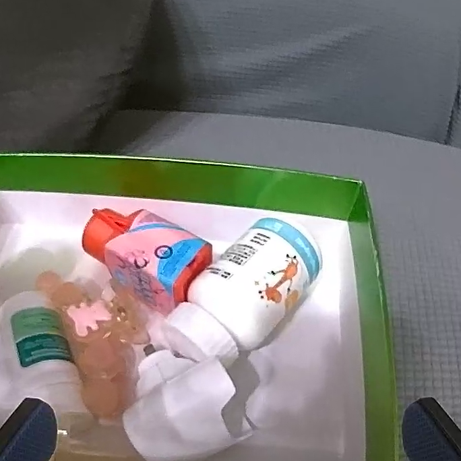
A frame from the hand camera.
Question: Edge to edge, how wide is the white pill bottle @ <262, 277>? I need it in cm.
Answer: 5 centimeters.

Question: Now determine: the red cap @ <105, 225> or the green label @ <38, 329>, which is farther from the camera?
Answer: The red cap.

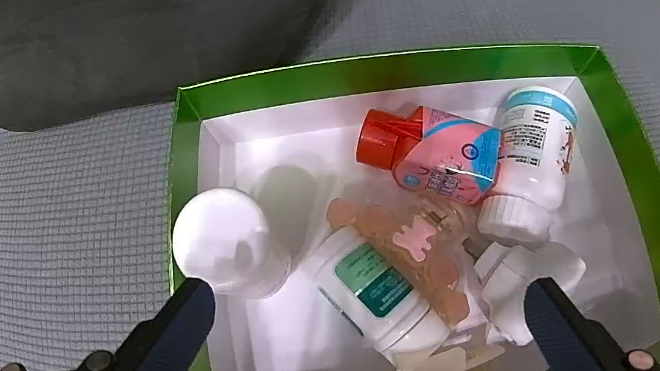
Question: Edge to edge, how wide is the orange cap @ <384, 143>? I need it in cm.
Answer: 3 centimeters.

